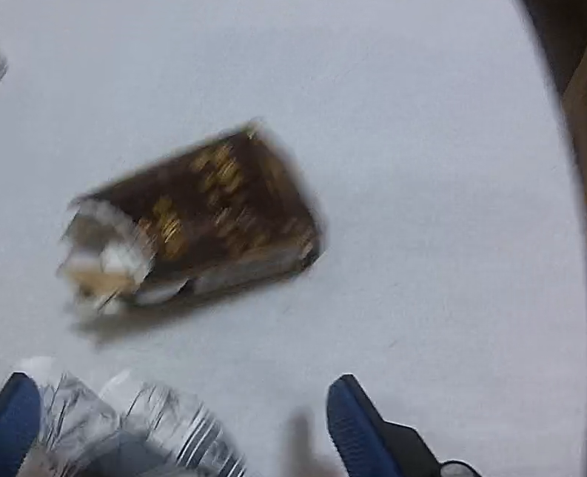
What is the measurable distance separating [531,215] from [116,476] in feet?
0.55

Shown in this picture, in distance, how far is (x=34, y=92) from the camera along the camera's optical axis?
8.17 inches

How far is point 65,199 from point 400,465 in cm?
16.5

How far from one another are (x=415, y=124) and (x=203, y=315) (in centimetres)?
11.5

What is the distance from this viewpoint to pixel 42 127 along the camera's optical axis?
19.6 centimetres

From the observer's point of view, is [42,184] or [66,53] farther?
[66,53]

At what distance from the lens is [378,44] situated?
0.669 feet

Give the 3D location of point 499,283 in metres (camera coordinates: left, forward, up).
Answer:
(-0.076, 0.154, -0.015)

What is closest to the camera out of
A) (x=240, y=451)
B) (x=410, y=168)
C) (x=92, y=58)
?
(x=240, y=451)

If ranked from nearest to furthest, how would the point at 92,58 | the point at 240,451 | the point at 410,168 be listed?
1. the point at 240,451
2. the point at 410,168
3. the point at 92,58

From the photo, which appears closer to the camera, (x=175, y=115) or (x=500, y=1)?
(x=175, y=115)

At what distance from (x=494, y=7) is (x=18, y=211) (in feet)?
0.89

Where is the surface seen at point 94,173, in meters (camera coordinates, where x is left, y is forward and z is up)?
(0.084, 0.181, 0.029)

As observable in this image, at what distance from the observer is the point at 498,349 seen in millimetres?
144

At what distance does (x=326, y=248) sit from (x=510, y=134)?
10.0cm

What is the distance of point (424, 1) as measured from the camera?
219 millimetres

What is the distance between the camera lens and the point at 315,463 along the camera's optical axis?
0.430 ft

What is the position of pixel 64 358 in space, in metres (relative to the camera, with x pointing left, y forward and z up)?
(0.082, 0.147, -0.044)

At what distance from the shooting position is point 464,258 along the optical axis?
0.16m

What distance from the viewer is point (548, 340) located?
0.474ft

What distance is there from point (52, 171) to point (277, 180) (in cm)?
10.7

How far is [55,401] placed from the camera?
0.352ft
